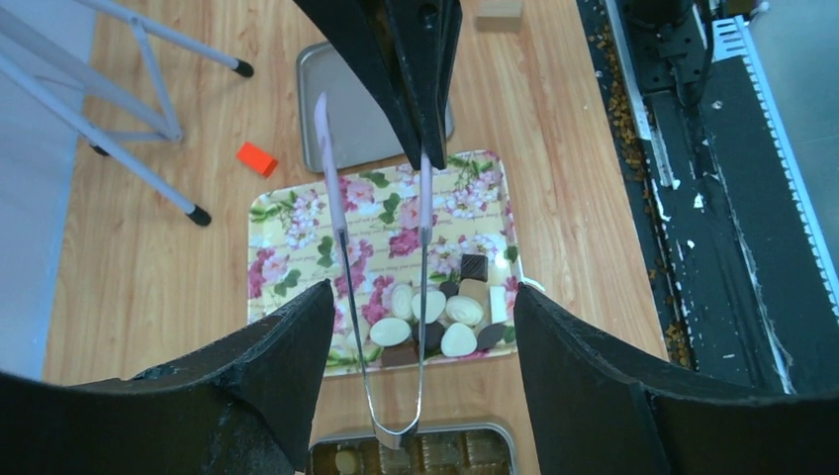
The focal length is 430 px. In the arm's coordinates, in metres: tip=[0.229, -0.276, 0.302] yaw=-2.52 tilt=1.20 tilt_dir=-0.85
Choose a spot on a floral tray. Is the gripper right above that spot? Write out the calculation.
Floral tray: at (292, 247)
Going straight down, the gripper lands at: (496, 343)
Error right in the picture: about -0.227 m
Error up in the picture: about 0.107 m
Picture right, in the arm's axes = (cos(yaw), sin(yaw)) = (cos(-2.52), sin(-2.52)) = (-0.813, -0.582)
Picture up, in the arm's axes = (-sin(yaw), cos(yaw)) = (0.582, -0.813)
Move = error right * picture right + error up * picture up = -0.227 * (-0.813, -0.582) + 0.107 * (0.582, -0.813) = (0.247, 0.045) m
Goal = tip + move = (0.229, -0.276) + (0.247, 0.045) = (0.476, -0.231) m
Distance to move = sqrt(0.247^2 + 0.045^2) = 0.251 m
Lined up (within 0.02 m)? 0.251 >= 0.02, so no
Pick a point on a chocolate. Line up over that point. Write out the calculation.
Chocolate: at (473, 262)
Going straight down, the gripper lands at: (496, 343)
Error right in the picture: about -0.019 m
Error up in the picture: about 0.078 m
Picture right, in the arm's axes = (cos(yaw), sin(yaw)) = (cos(-2.52), sin(-2.52)) = (-0.813, -0.582)
Picture up, in the arm's axes = (-sin(yaw), cos(yaw)) = (0.582, -0.813)
Move = error right * picture right + error up * picture up = -0.019 * (-0.813, -0.582) + 0.078 * (0.582, -0.813) = (0.061, -0.052) m
Goal = tip + move = (0.229, -0.276) + (0.061, -0.052) = (0.290, -0.328) m
Distance to move = sqrt(0.061^2 + (-0.052)^2) = 0.080 m
Already lined up (within 0.02 m)? 0.080 >= 0.02, so no
